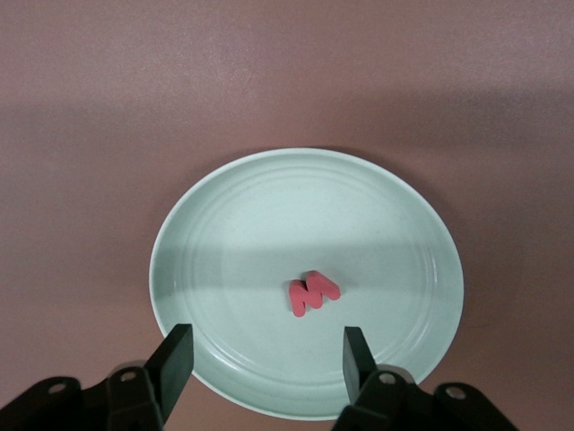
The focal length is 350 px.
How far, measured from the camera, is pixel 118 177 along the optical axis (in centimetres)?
23.4

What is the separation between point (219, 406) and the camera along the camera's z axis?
0.30 metres

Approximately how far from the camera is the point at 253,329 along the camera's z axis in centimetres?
26.0

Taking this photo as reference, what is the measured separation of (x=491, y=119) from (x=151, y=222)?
226 millimetres

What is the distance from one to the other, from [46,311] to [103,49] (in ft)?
0.69

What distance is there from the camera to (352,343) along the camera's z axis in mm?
138

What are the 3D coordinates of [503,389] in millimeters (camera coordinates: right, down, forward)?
(164, 130, 264)

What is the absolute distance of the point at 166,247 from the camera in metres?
0.22

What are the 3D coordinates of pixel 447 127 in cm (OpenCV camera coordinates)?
(9.3, -5.4, 20.3)

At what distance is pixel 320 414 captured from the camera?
0.25 meters

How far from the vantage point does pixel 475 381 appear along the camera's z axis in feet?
0.87

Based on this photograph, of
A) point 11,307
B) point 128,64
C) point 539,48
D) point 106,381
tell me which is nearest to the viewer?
point 106,381

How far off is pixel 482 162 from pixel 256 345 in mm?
200

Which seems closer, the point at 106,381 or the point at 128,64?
the point at 106,381

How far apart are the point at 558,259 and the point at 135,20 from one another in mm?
300

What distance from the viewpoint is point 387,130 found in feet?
0.68

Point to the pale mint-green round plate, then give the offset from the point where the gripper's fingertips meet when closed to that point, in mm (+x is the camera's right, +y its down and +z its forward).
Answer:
(233, 224), offset (-27, -58, 69)
